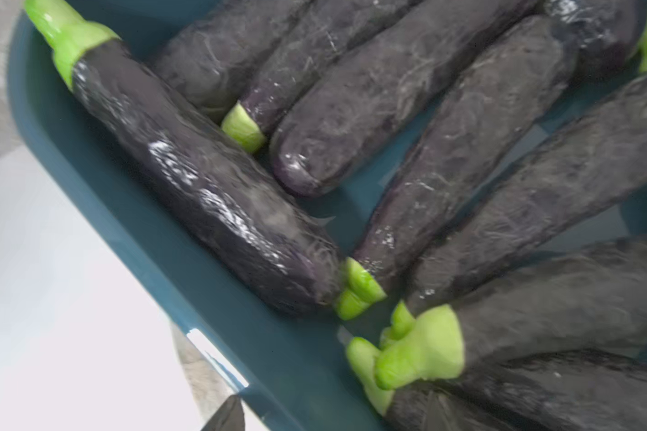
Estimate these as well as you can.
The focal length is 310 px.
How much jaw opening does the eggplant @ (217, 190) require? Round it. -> 3 cm
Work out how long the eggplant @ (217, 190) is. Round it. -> 15 cm
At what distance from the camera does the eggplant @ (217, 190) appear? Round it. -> 11 cm
